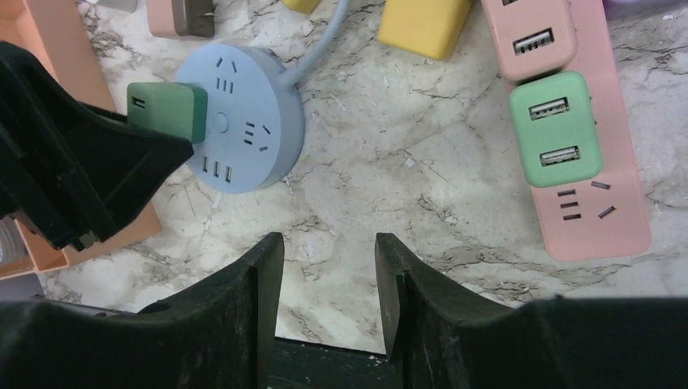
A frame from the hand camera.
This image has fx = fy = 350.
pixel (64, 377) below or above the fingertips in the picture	below
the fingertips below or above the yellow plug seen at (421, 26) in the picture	below
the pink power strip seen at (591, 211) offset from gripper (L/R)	12 cm to the right
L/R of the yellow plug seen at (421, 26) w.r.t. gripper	right
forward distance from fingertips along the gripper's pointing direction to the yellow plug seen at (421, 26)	10 cm
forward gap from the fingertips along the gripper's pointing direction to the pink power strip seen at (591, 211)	2 cm
